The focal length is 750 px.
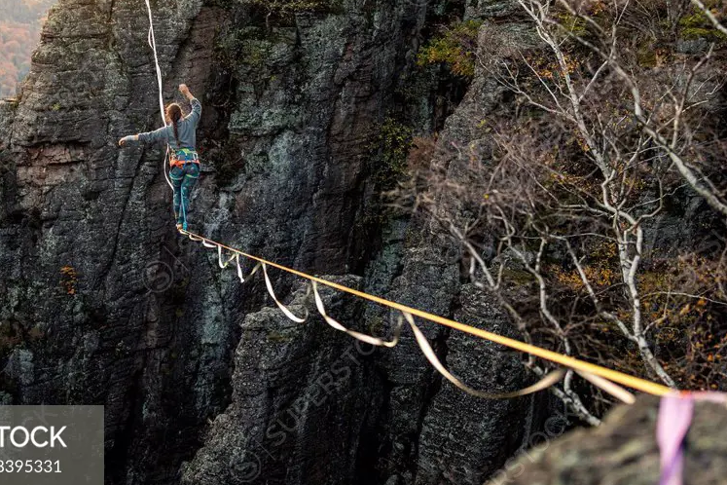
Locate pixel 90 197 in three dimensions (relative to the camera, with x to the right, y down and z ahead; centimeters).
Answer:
(-777, -129, 2096)

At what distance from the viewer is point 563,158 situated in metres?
15.9

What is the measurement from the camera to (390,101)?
23735 mm

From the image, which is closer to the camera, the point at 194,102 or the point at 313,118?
the point at 194,102

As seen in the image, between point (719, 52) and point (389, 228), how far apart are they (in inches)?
444

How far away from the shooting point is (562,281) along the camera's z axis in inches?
581

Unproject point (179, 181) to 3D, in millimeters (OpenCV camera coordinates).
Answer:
(-3833, -1268, 15411)

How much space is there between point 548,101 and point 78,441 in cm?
1567

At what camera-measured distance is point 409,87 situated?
78.6 feet

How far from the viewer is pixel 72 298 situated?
69.0 feet

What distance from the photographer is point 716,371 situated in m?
11.7

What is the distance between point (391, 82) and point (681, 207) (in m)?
10.8

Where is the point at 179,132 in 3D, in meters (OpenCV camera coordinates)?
(-3.59, -2.14, 14.41)

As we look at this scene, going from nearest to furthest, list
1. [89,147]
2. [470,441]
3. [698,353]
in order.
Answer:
[698,353], [470,441], [89,147]

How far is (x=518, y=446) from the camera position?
15.0m

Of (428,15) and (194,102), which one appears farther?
(428,15)

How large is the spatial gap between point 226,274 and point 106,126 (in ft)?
18.0

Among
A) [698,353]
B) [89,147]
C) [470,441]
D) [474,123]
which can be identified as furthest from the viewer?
[89,147]

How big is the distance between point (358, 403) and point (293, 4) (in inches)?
474

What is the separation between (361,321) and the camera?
16660mm

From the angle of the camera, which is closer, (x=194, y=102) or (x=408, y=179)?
(x=194, y=102)

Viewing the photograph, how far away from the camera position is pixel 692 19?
16.0 metres

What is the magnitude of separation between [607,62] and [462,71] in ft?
32.1
